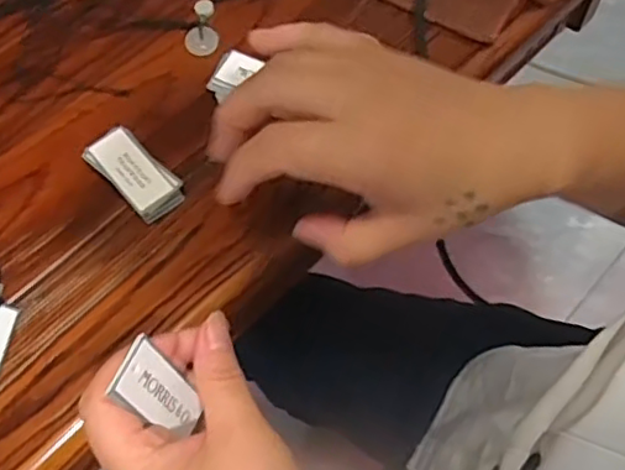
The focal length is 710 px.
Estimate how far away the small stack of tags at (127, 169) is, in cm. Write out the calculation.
Edges: (101, 137), (173, 210)
Actual size ~ 6.1 cm
Size in pixels = sqrt((173 - 101)**2 + (210 - 137)**2) = 103 px
Depth = focal length * actual size / size in pixels = 710 * 6.1 / 103 = 42.0 cm
